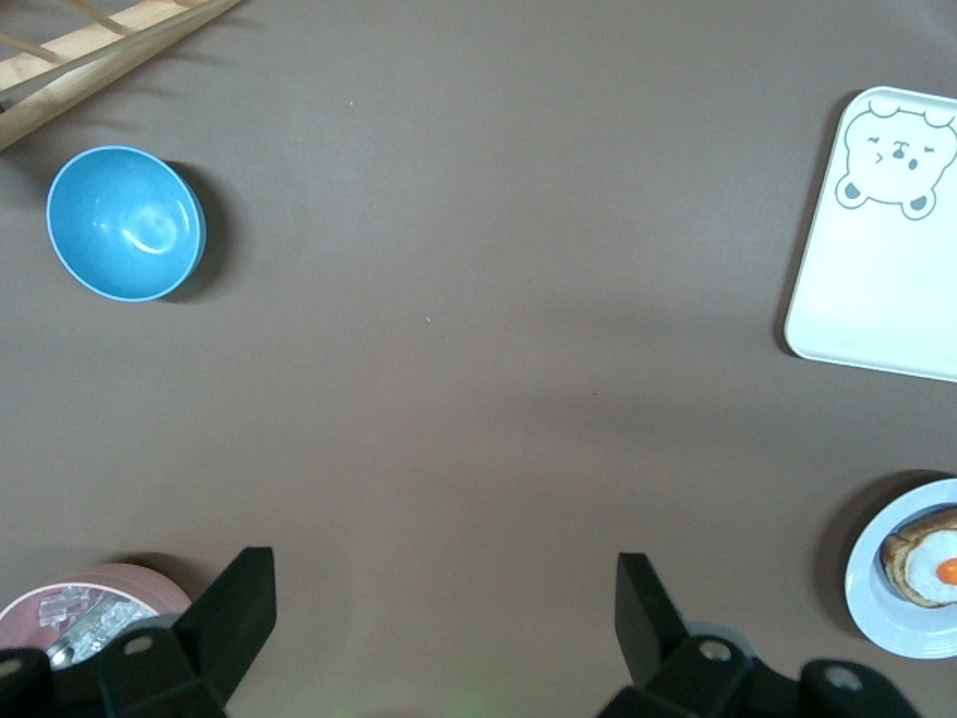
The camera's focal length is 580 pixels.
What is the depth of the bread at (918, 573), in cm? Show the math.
True size ~ 9.8 cm
Edges: (918, 519), (918, 605)
Size in the image = 605 - 519 = 86 px
Depth = focal length * true size / size in the image = 580 * 9.8 / 86 = 66.1 cm
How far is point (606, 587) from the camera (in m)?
0.660
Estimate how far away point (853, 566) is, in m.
0.627
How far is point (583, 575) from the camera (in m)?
0.656
